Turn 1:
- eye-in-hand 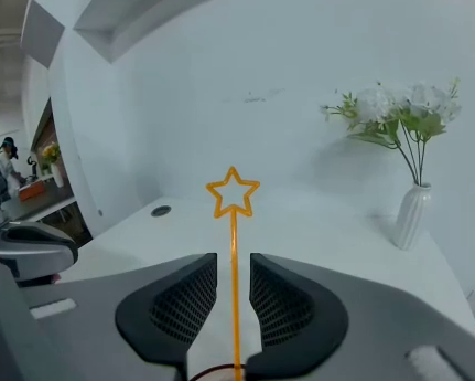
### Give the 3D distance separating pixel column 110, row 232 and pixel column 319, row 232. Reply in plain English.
~550 mm

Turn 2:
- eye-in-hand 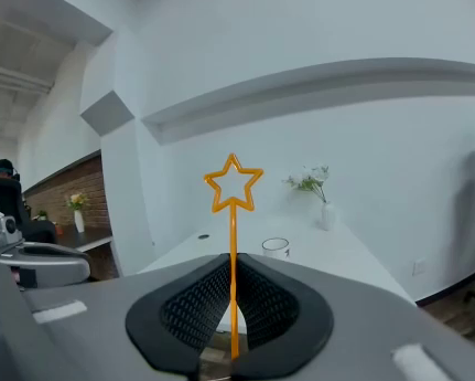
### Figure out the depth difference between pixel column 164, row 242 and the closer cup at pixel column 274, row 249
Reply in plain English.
Pixel column 164, row 242 is farther by 478 mm.

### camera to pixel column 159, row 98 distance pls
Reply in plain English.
Maybe 792 mm.

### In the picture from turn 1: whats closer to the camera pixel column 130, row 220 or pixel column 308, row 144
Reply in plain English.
Pixel column 308, row 144 is nearer.

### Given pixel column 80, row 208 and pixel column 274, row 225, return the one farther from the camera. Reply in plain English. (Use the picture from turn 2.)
The more distant is pixel column 80, row 208.

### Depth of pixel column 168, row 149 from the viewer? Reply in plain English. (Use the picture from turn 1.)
Its depth is about 510 mm.

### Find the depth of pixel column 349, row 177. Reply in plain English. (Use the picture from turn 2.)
732 mm, roughly.

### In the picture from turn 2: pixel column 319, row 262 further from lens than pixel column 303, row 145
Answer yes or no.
no

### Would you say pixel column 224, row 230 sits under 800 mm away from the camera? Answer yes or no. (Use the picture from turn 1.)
yes

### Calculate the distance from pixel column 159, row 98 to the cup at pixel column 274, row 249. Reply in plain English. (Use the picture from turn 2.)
Approximately 928 mm.

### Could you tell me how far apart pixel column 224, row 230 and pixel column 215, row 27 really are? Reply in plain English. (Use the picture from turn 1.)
498 mm

